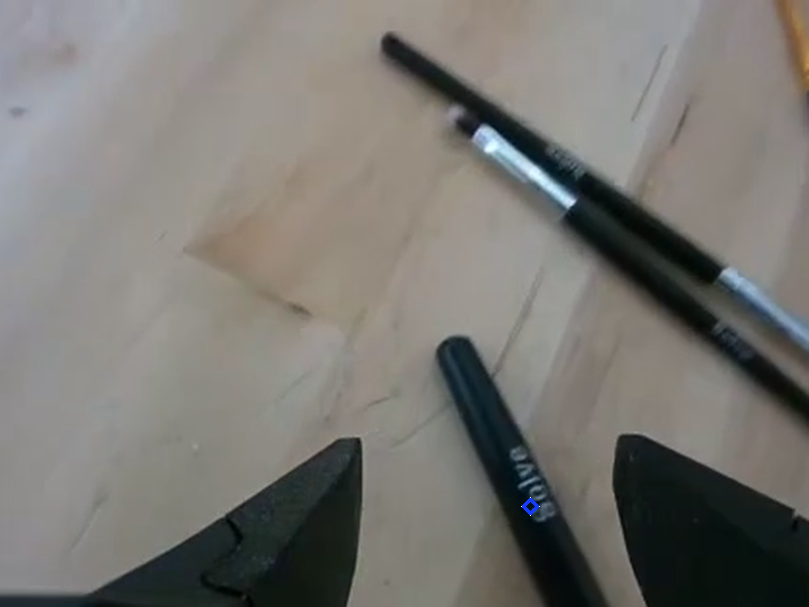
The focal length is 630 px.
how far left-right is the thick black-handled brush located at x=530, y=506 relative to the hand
right by 1.0 cm
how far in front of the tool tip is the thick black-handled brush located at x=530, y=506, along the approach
approx. 1.6 cm
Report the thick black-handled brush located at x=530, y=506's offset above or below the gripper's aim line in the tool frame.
down by 2.0 cm
